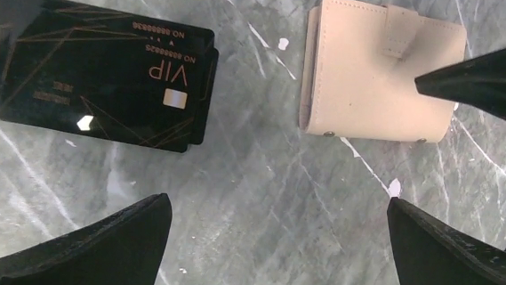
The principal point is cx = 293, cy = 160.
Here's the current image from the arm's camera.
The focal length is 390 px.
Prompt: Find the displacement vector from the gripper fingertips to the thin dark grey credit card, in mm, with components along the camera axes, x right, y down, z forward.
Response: (-86, -60, 38)

